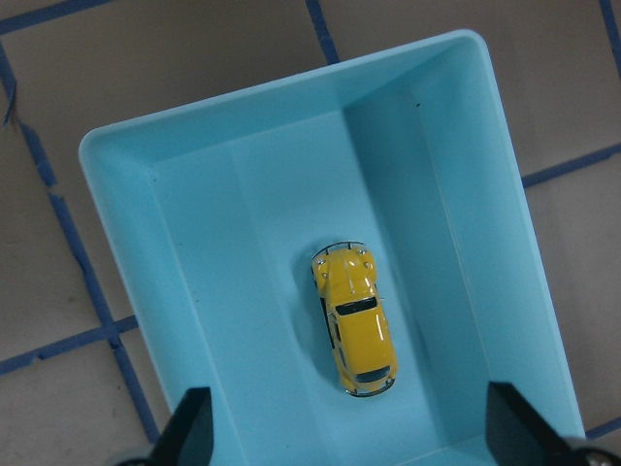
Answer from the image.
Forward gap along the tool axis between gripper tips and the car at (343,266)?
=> 0.176 m
